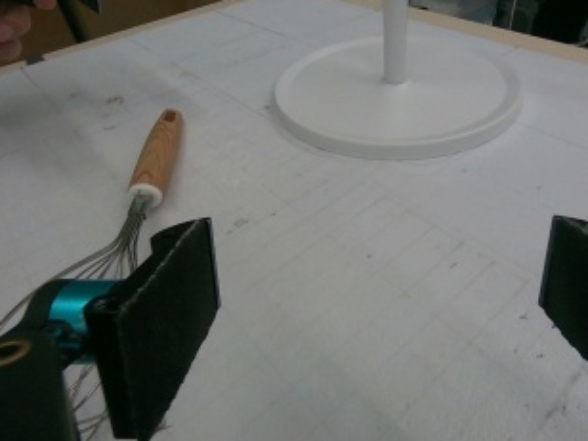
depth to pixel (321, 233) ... 23.2 centimeters
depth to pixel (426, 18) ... 49.6 centimeters
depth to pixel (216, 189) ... 28.1 centimeters
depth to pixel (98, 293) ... 7.7 centimeters
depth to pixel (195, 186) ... 28.9 centimeters
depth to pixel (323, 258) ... 21.7 centimeters
